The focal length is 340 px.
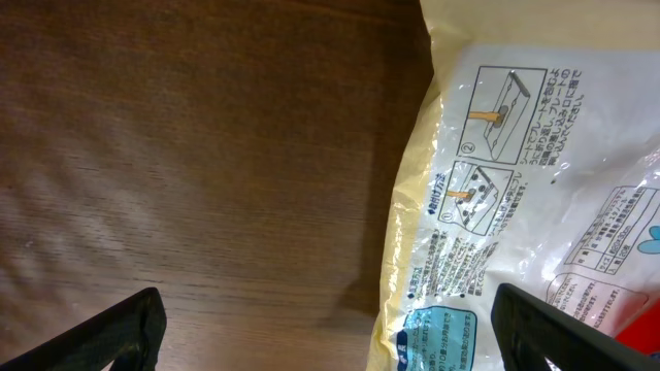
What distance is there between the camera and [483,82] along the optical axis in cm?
10.5

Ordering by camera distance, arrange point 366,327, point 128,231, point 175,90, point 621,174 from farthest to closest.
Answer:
point 366,327 > point 128,231 > point 175,90 > point 621,174

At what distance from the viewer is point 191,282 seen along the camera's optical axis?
191mm

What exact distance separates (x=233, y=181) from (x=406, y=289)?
94 mm

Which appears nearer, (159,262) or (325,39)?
(325,39)

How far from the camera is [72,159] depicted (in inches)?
6.26

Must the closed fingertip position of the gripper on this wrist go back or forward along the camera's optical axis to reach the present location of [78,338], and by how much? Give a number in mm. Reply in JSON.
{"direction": "back", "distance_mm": 30}

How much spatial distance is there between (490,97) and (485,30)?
0.02 m

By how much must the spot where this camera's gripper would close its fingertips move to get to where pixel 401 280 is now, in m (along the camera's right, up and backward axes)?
(0.031, -0.007, -0.048)

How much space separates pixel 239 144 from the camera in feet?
0.50

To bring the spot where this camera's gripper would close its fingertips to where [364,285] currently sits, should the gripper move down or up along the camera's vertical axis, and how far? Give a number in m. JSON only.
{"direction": "down", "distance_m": 0.022}

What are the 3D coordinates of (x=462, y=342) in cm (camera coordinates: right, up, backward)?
(6.0, -7.2, -15.3)

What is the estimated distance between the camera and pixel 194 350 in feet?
0.71

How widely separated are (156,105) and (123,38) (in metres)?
0.03

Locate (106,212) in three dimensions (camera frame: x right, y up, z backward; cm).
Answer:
(-11.6, -1.4, -17.2)

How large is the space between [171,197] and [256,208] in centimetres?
4.3

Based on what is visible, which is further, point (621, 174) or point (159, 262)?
point (159, 262)

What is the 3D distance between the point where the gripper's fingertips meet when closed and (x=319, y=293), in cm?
10.0

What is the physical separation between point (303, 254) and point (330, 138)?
0.07 meters

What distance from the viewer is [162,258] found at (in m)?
0.18

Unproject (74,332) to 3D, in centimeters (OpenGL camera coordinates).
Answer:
(-5.2, -3.0, -6.7)

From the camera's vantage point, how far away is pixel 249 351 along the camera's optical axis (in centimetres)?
21.6

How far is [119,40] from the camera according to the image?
135 millimetres

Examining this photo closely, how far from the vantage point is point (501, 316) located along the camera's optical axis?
9.1cm

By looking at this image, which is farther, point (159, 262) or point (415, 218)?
point (159, 262)

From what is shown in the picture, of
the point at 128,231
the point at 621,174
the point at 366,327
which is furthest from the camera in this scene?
the point at 366,327

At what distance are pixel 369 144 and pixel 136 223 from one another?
127mm
